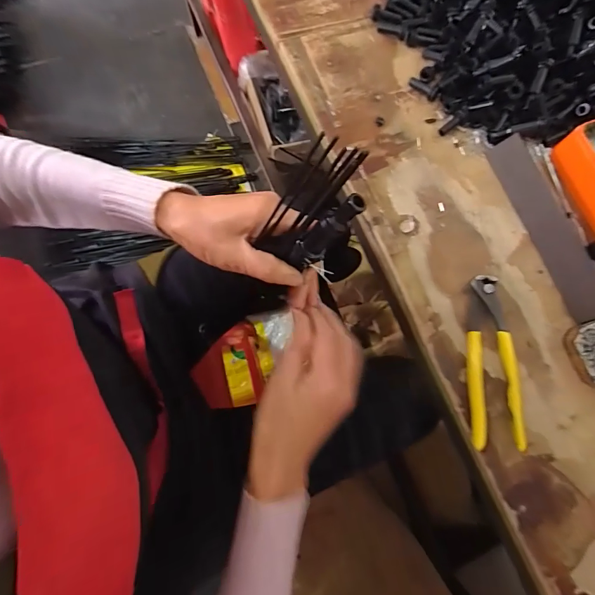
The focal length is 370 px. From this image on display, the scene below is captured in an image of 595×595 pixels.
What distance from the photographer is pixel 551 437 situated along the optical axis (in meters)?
0.349

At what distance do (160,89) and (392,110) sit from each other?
1109 mm

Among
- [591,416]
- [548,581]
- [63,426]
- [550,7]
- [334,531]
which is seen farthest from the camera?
[334,531]

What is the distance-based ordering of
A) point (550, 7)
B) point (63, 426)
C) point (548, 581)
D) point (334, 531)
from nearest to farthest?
point (63, 426)
point (548, 581)
point (550, 7)
point (334, 531)

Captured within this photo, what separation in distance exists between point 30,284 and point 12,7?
1.548 m

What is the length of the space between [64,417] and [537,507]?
0.395 metres

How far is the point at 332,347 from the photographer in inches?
12.39

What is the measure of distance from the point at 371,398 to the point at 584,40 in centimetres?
48.6

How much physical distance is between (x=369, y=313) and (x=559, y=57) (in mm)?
736

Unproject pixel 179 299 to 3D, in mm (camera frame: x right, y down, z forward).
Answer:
(-145, 1, 473)

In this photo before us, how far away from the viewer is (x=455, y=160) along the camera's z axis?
41.3 centimetres

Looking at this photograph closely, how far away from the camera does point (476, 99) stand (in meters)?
0.399

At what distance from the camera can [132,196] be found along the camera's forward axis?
305 mm

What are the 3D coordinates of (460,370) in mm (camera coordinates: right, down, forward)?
(164, 72, 363)

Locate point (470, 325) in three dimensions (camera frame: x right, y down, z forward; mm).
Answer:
(179, 28, 370)

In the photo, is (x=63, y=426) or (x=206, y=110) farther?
(x=206, y=110)

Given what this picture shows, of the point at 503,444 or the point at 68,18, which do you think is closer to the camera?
the point at 503,444

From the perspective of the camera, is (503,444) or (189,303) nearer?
(503,444)

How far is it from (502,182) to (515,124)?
0.070 meters

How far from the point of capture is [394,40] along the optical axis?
17.32 inches

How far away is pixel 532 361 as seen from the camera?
366mm

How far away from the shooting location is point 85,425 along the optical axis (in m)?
0.258

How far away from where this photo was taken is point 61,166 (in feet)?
1.073
